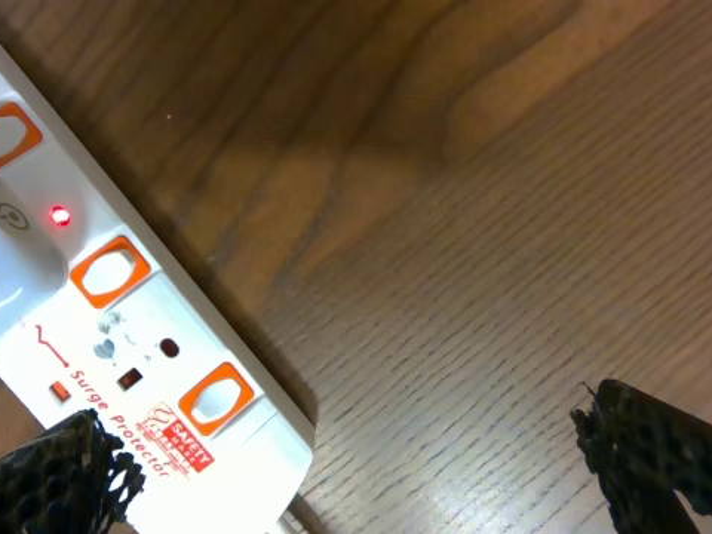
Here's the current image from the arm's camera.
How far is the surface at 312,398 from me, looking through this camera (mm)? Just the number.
180
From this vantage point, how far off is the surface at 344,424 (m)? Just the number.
0.181
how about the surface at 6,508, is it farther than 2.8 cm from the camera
yep
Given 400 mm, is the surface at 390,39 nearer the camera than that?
yep
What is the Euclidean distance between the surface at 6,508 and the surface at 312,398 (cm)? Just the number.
11.8
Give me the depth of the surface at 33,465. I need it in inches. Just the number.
2.9
